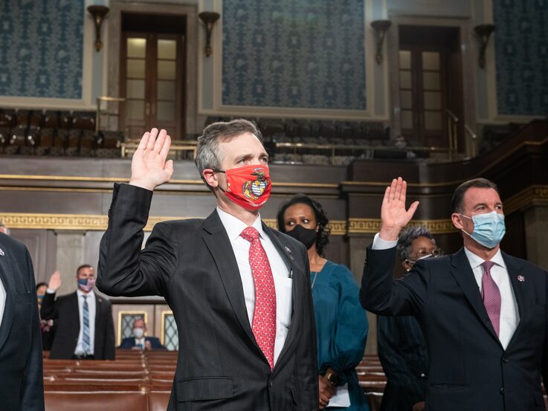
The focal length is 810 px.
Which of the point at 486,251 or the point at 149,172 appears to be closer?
the point at 149,172

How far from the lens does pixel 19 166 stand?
8746mm

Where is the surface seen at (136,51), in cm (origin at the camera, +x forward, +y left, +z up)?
(1249, 213, 238)

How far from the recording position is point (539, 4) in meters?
12.6

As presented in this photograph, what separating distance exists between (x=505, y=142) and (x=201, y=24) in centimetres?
528

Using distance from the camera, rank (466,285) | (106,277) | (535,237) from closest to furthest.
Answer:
(106,277)
(466,285)
(535,237)

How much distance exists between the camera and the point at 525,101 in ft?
40.3

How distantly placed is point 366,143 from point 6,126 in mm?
4801

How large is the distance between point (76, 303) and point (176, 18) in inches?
295

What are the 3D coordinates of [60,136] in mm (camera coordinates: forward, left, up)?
(10037, 2653, 860)

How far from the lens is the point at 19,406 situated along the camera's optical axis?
2150mm

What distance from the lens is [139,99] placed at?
12.3 metres

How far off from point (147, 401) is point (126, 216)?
48.5 inches

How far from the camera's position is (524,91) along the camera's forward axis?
1232 cm

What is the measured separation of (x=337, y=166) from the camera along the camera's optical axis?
30.5 ft

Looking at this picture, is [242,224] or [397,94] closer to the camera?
[242,224]

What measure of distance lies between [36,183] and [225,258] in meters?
7.11

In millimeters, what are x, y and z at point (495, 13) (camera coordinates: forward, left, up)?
(12533, -3410, 2964)

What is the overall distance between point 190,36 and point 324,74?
2076 millimetres

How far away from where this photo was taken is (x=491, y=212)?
270cm

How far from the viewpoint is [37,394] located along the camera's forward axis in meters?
2.20

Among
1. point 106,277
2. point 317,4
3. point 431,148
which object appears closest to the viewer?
point 106,277

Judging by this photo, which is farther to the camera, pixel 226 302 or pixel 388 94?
pixel 388 94
